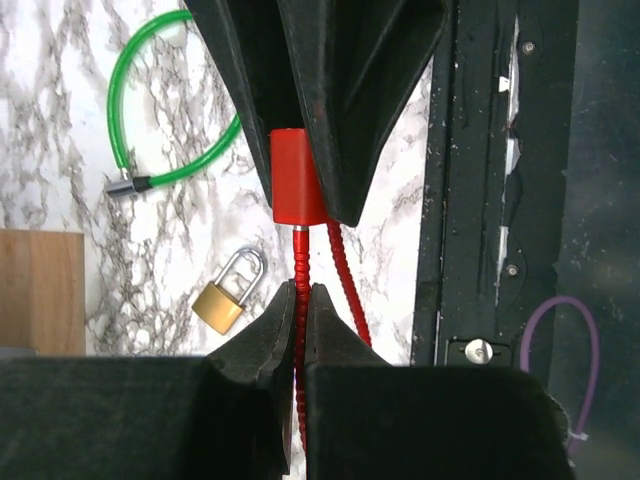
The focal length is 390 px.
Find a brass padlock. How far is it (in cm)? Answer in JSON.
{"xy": [228, 296], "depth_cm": 49.7}
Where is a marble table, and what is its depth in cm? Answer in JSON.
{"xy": [60, 200], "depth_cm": 54.4}
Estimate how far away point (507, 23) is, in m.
0.421
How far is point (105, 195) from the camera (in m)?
0.530
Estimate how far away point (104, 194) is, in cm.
53.0
